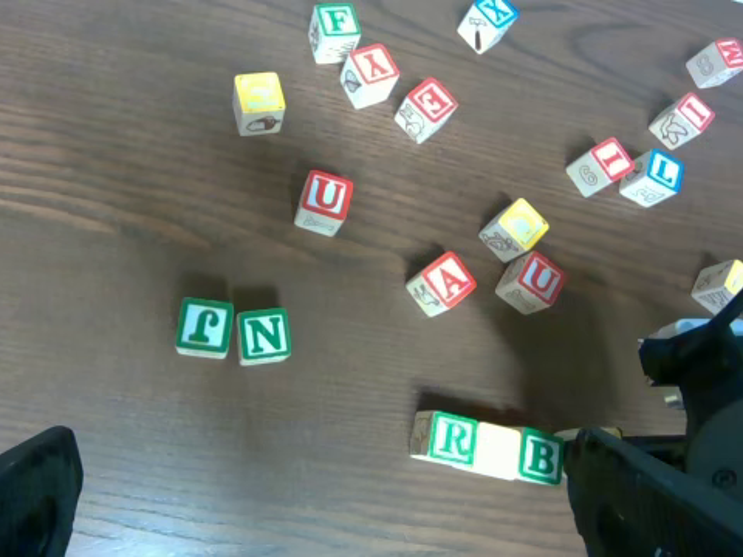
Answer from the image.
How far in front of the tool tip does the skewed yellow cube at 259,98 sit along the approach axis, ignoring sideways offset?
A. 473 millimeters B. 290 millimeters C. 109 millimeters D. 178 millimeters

B

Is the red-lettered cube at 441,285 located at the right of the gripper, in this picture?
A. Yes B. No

A

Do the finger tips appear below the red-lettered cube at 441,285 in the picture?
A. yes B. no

A

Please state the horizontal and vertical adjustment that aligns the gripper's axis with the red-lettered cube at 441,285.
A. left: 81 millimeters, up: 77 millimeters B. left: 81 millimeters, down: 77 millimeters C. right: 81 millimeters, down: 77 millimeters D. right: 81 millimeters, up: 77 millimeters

C

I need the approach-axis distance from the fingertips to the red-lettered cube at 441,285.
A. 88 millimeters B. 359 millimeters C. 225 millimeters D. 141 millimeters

C

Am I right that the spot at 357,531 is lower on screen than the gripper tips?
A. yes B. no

A

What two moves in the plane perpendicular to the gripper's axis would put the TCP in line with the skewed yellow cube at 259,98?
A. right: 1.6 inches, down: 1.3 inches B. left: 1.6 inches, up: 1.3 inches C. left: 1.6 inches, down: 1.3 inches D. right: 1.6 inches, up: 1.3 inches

B

